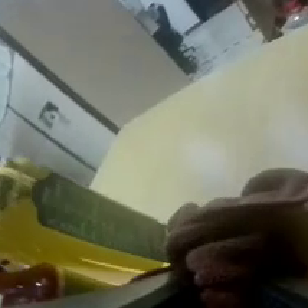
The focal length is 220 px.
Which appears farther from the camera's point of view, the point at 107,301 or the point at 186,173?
the point at 186,173

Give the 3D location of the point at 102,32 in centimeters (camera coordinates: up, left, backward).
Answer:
(96.1, 44.9, -169.9)

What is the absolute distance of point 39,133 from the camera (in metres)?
2.25

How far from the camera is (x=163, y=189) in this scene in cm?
26.4

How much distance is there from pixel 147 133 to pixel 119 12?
184.5 cm

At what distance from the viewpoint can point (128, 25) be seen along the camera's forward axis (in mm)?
1838

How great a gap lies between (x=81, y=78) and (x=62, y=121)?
457 mm

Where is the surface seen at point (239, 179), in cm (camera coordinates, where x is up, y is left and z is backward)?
(-2.2, -7.3, -17.6)

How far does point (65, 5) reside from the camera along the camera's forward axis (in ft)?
5.05

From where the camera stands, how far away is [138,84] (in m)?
1.84

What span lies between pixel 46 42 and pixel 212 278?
1.79 meters

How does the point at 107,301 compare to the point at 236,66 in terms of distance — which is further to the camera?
the point at 236,66

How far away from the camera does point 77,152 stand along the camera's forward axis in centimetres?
225.5

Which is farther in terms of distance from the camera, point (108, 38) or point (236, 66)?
point (108, 38)

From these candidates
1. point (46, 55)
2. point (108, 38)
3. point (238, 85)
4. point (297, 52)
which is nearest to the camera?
point (297, 52)

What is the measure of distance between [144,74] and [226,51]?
4.675ft

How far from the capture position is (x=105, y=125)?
168.0 centimetres

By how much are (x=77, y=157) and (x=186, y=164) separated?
228.8 cm

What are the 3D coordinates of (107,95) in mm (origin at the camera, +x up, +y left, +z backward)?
(433, 360, -1680)

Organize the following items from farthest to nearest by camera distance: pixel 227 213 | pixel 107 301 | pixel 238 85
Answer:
pixel 238 85, pixel 227 213, pixel 107 301

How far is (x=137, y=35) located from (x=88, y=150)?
1.12 metres

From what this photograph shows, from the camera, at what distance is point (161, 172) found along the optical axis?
0.954ft

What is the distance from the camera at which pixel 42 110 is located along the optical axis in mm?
1814
